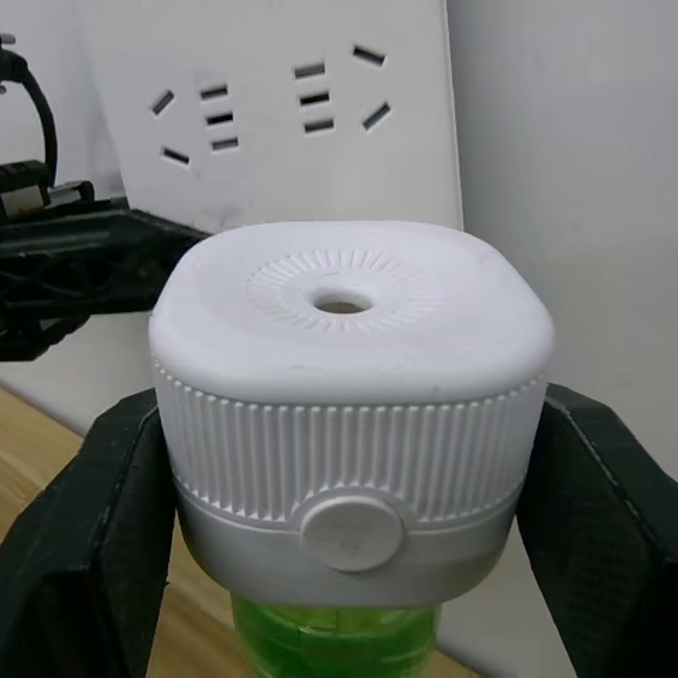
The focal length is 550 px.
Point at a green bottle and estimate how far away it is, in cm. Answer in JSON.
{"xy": [334, 640], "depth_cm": 8.7}
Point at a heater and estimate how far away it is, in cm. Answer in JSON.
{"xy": [351, 410], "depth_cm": 6.3}
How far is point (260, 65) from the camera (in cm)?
12.9
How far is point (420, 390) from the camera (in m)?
0.063
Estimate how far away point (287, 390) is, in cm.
6.3
